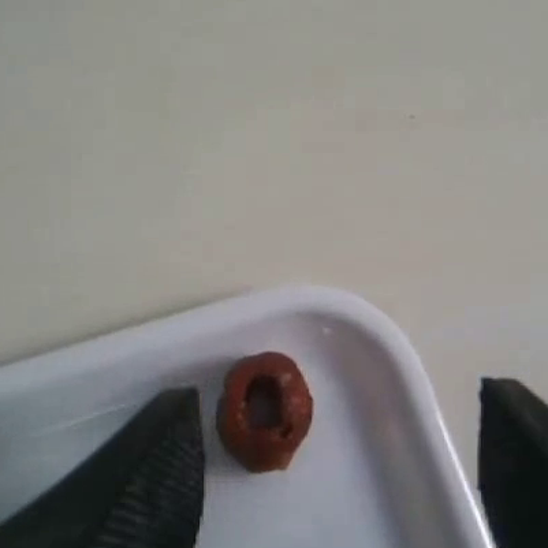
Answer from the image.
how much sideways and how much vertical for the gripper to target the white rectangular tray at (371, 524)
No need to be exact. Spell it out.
Eight millimetres to the right; forty-six millimetres down.

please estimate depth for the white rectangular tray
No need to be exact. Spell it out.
One hundred sixty-three millimetres.

